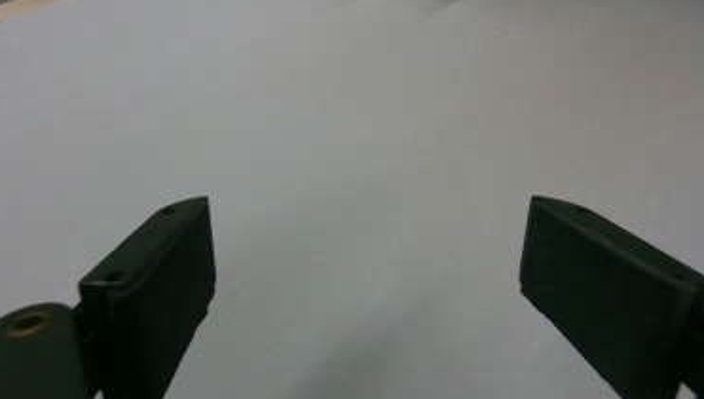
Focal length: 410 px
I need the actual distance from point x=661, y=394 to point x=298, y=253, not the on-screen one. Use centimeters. roughly 13.0cm
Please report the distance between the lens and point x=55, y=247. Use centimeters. roughly 18.3cm
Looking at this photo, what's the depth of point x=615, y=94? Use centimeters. roughly 23.7cm
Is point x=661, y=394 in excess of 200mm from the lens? nope
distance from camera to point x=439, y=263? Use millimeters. roughly 173mm
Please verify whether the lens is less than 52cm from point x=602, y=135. yep
